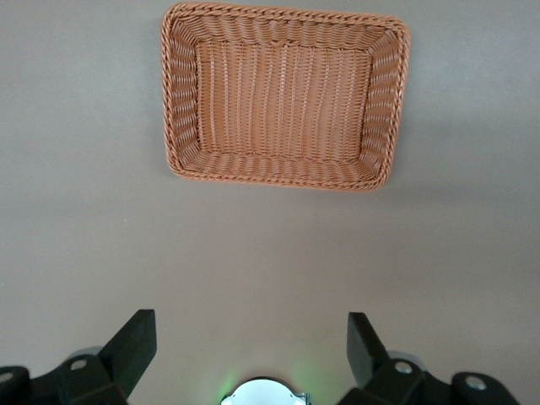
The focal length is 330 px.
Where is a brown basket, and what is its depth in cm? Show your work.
Pixel: (282, 96)
Edges: (163, 88), (401, 105)
Size in the image = √((401 − 163)² + (105 − 88)²) = 239 px
Actual size ≈ 34.3 cm
Depth = focal length × actual size / size in the image = 330 × 34.3 / 239 = 47.4 cm
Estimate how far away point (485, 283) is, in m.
0.624
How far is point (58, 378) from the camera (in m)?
0.100
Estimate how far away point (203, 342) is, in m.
0.679
